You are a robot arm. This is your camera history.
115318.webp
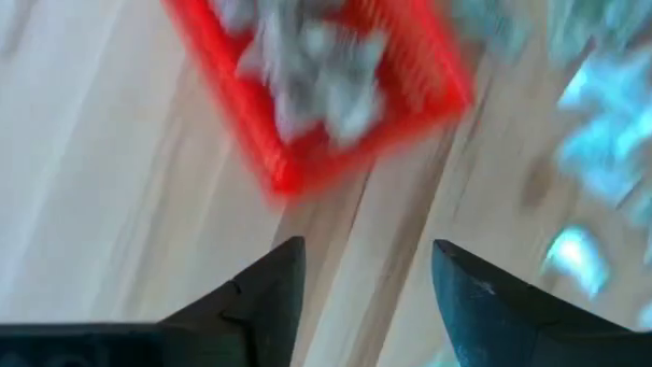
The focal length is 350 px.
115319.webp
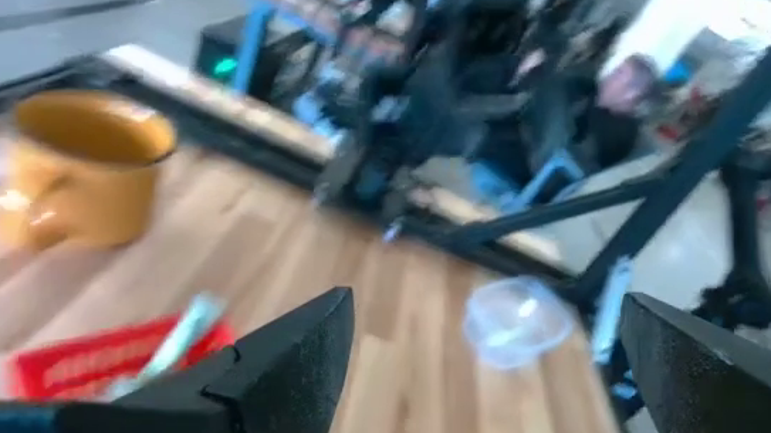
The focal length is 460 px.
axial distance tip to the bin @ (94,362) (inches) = 5
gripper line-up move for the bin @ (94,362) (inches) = left by 9; down by 4
